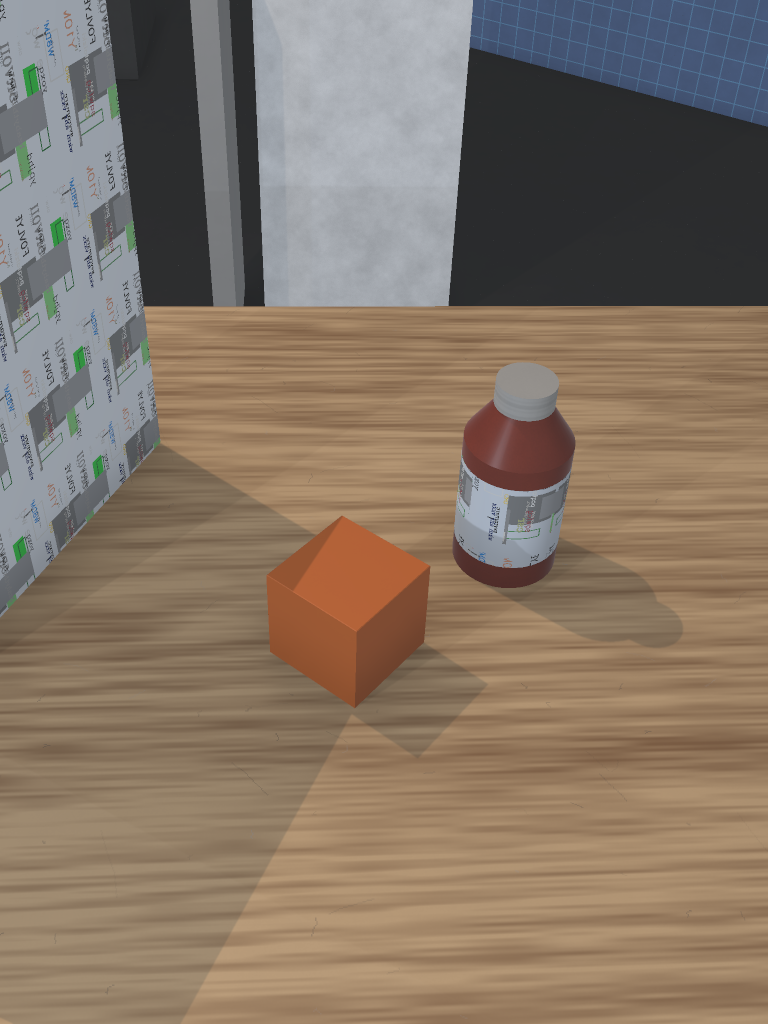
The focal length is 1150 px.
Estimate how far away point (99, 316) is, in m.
0.583
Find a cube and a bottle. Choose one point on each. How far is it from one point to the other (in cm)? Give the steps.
Cube: pixel (347, 609), depth ≈ 51.5 cm
Bottle: pixel (513, 480), depth ≈ 55.5 cm
Gap in the image plane ≈ 9.8 cm
Depth gap = 55.5 − 51.5 = 4.0 cm
Total distance = √(gap in the image plane² + depth gap²) = √(9.8² + 4.0²) = 10.6 cm
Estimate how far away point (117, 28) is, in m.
3.068
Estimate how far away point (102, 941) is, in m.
0.453
